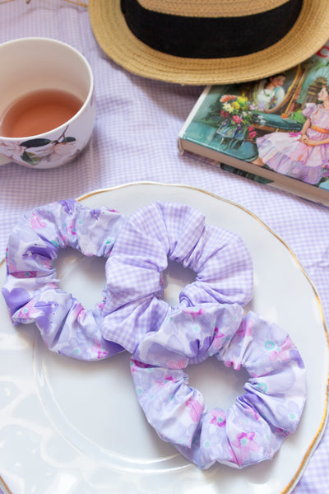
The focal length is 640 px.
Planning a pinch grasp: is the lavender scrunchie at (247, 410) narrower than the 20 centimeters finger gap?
Yes.
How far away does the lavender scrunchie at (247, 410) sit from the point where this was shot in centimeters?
Roughly 39.3 centimeters.
